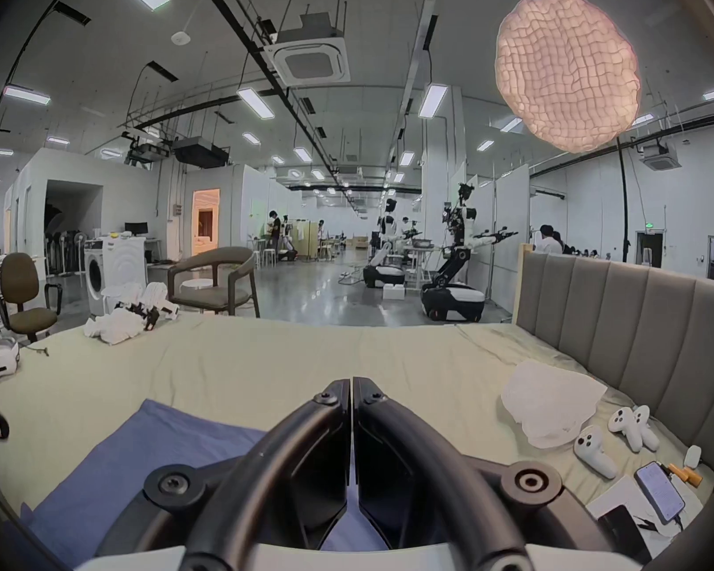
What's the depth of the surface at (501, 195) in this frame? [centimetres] 284.5
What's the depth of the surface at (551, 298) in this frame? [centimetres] 77.6
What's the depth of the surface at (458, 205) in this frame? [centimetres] 262.6
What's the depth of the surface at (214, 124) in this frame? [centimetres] 551.2
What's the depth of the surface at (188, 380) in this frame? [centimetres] 53.5
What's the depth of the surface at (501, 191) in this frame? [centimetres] 282.7
